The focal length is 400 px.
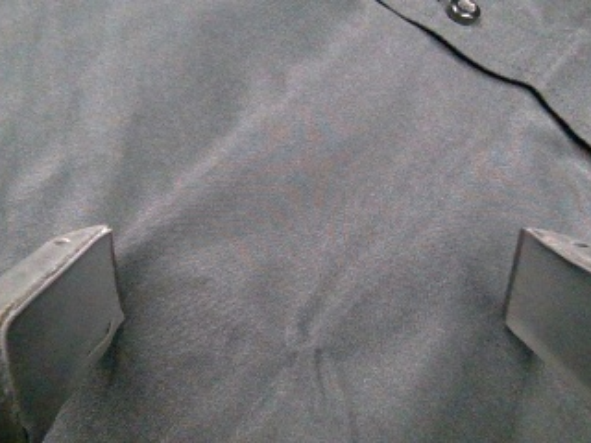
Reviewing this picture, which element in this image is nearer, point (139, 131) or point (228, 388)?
point (228, 388)

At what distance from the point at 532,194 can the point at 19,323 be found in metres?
0.12

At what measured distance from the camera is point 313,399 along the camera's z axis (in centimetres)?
8.8

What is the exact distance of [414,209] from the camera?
0.345 feet

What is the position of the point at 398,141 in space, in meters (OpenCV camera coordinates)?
(0.028, -0.022, 0.113)

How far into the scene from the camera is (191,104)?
11.8 centimetres

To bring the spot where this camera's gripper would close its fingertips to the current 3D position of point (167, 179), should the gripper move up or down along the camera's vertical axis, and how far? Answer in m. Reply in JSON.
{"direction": "up", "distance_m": 0.019}

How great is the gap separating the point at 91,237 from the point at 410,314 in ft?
0.23

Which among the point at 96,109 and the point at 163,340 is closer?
the point at 163,340

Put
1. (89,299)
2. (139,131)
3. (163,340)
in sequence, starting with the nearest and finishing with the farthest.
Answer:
(89,299) → (163,340) → (139,131)

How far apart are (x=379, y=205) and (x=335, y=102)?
0.114ft

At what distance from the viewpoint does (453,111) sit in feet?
0.39

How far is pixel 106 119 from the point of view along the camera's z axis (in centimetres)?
11.6

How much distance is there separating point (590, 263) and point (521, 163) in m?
0.05

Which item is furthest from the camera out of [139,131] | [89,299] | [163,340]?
[139,131]

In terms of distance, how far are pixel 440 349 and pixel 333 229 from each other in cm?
3.7

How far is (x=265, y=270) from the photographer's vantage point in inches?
3.89

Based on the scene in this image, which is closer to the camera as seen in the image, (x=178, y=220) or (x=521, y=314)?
(x=521, y=314)

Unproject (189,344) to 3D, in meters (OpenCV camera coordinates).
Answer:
(-0.025, 0.028, 0.092)

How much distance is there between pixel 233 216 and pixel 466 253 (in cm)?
5.9

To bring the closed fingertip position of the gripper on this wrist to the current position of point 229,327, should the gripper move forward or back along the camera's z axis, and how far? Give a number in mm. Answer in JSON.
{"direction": "back", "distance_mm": 20}

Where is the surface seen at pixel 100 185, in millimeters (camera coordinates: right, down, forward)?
(-53, -10, 106)

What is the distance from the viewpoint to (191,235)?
0.10 m

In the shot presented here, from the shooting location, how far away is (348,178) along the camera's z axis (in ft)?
0.36

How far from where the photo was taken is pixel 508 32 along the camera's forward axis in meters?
0.13

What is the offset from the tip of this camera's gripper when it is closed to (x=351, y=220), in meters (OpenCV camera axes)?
(0.010, -0.008, -0.010)

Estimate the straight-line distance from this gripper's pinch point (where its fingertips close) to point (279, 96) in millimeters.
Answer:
46
